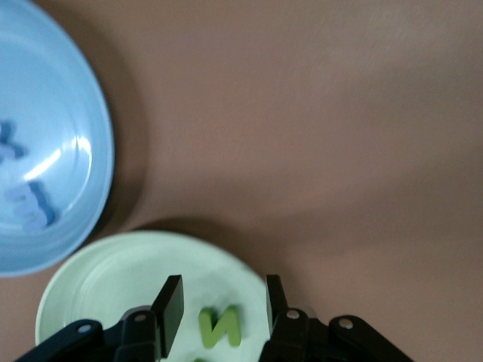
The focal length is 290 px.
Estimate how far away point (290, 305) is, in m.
0.225
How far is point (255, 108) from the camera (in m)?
0.200
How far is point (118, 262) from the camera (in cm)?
22.4
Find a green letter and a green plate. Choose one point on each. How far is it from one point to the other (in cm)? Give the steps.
Green letter: at (227, 324), depth ≈ 22.0 cm
Green plate: at (118, 274), depth ≈ 22.8 cm
Difference across the image ≈ 9.3 cm
Depth difference = 22.8 − 22.0 = 0.8 cm
Total distance = √(difference across the image² + depth difference²) = √(9.3² + 0.8²) = 9.3 cm
